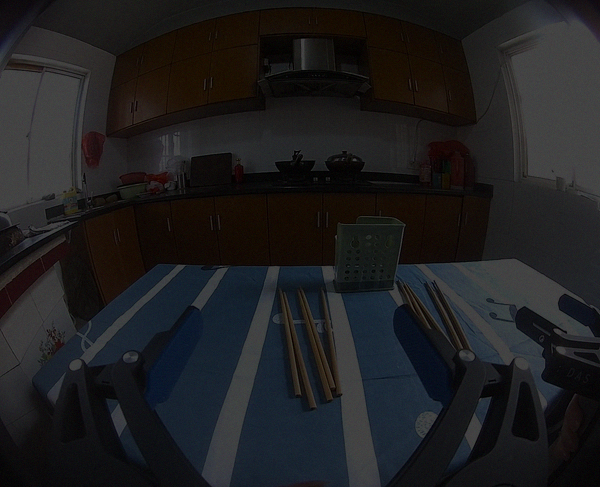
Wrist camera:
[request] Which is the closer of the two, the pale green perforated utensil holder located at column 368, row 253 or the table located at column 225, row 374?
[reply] The table.
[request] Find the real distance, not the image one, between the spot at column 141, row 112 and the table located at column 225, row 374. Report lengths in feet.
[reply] 7.4 feet.
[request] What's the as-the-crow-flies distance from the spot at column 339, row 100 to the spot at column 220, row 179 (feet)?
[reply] 4.3 feet.
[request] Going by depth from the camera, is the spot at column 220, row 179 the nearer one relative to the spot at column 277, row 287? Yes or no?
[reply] No.
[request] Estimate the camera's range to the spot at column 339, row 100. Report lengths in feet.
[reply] 5.9 feet.
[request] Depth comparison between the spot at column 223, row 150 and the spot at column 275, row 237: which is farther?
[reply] The spot at column 223, row 150.
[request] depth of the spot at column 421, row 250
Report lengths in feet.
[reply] 5.3 feet.
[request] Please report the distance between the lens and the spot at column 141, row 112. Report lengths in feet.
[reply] 4.8 feet.
